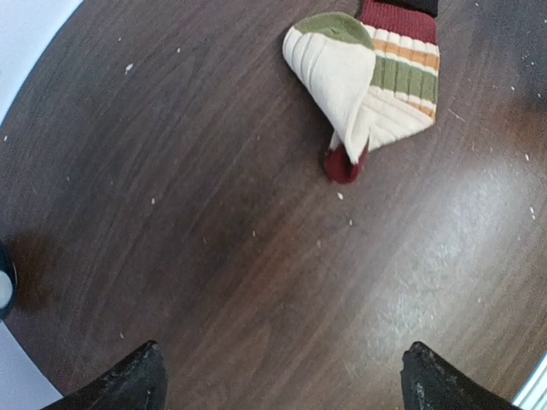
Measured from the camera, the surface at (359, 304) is 211 mm away.
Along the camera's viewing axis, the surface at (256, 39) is 226 mm out.
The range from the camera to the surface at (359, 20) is 220 mm.
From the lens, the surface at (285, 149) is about 219 mm away.
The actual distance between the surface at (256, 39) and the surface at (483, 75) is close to 220 mm.
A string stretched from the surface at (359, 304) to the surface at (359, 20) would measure 251 mm.
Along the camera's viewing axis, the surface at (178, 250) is 222 mm out.
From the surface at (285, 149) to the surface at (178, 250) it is 118 mm.
